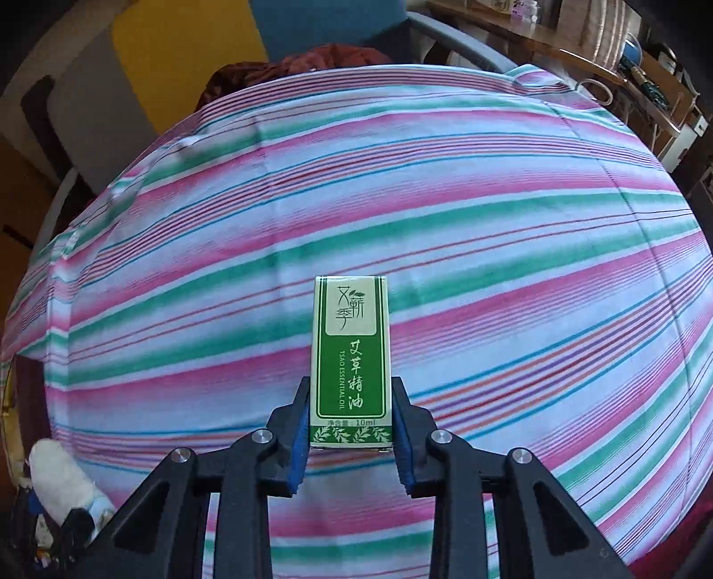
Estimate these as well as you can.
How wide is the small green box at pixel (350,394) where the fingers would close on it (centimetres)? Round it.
About 3 centimetres

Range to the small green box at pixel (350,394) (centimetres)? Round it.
About 10 centimetres

